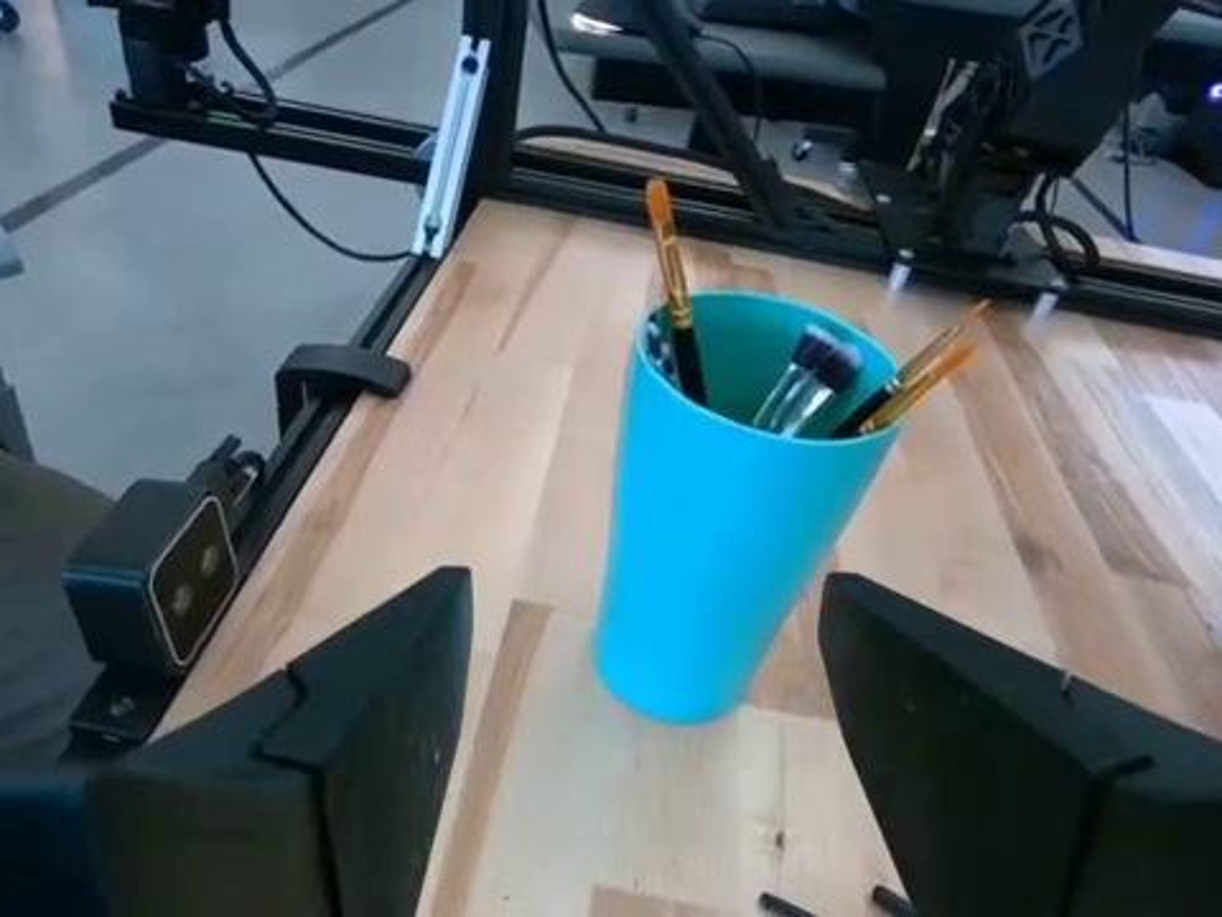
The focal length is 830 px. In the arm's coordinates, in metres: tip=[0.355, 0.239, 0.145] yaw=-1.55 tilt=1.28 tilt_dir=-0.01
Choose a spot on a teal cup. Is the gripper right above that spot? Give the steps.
Teal cup: at (726, 497)
Spot straight below the gripper: below the picture
Offset right in the picture ≈ 0.036 m
Offset up in the picture ≈ 0.091 m
Picture right, in the arm's axes = (cos(yaw), sin(yaw)) = (cos(-1.55), sin(-1.55)) = (0.021, -1.000)
Picture up, in the arm's axes = (-sin(yaw), cos(yaw)) = (1.000, 0.021)
Move = offset right * picture right + offset up * picture up = 0.036 * (0.021, -1.000) + 0.091 * (1.000, 0.021) = (0.092, -0.034) m
New position = tip + move = (0.355, 0.239) + (0.092, -0.034) = (0.447, 0.205) m
Distance to move = sqrt(0.092^2 + (-0.034)^2) = 0.098 m
Lined up (within 0.02 m)? 0.098 >= 0.02, so no
